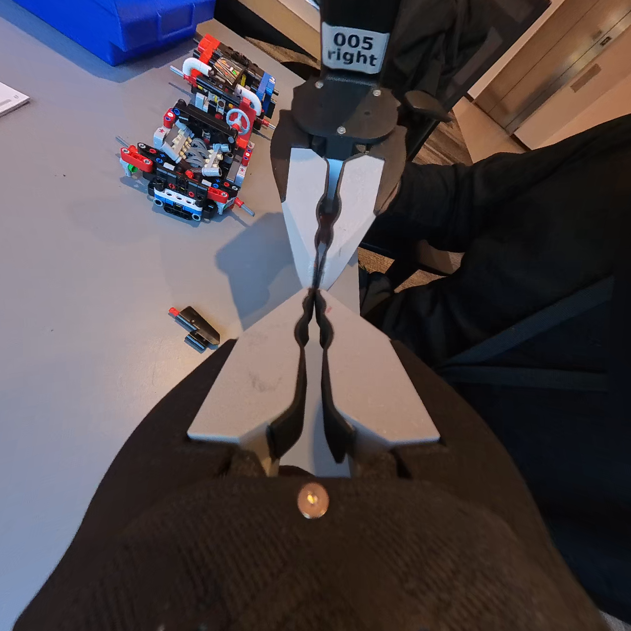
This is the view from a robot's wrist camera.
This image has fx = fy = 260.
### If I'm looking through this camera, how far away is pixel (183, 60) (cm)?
35.0

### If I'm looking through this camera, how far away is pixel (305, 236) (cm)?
16.0

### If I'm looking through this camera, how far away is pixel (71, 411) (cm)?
15.8

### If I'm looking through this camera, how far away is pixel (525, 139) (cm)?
489.2

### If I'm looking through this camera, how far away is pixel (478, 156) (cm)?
375.7

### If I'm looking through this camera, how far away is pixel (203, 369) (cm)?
8.3

